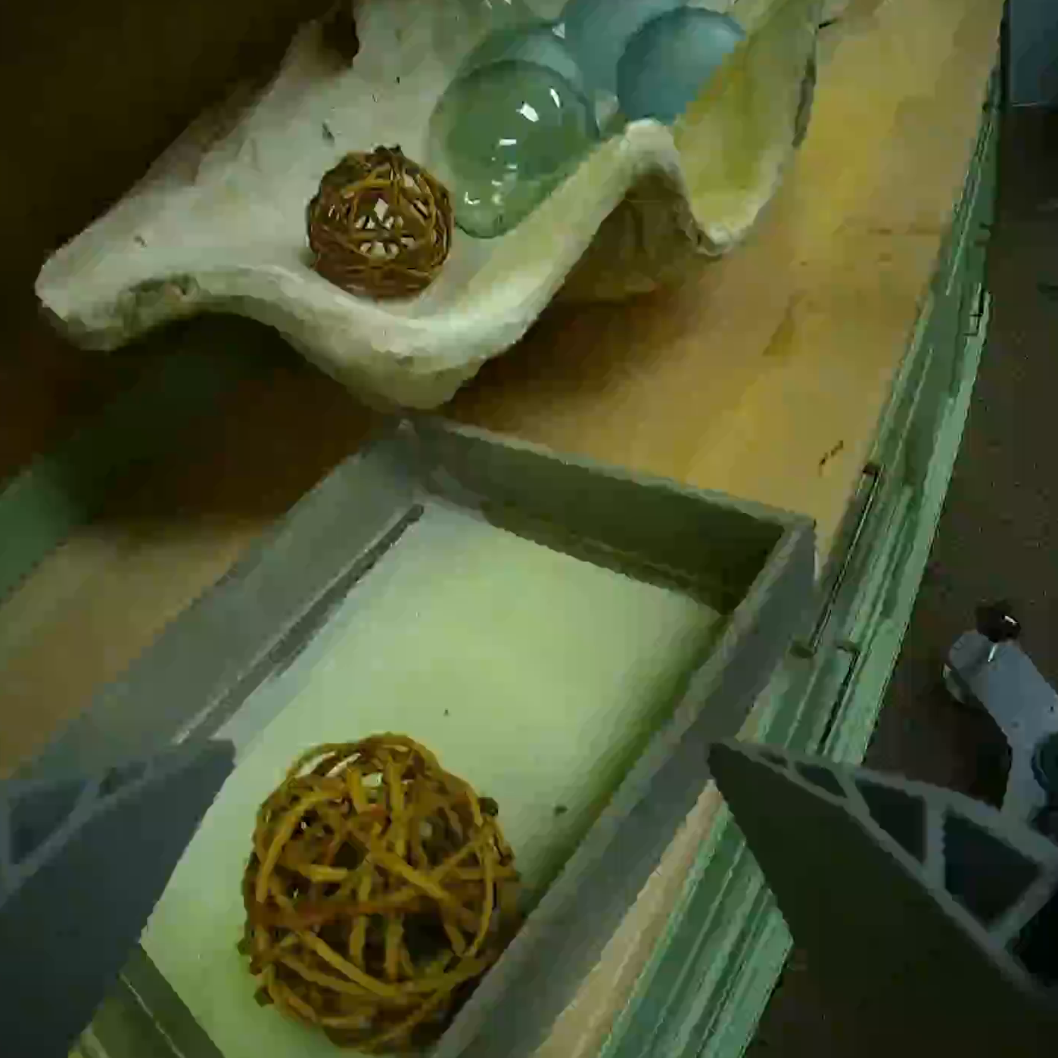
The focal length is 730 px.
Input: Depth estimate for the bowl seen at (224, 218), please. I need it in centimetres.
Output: The camera is 39.3 centimetres from the bowl seen at (224, 218).
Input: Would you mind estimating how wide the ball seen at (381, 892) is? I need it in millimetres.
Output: Roughly 74 millimetres.
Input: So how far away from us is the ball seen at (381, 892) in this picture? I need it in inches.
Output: Maybe 7.0 inches.
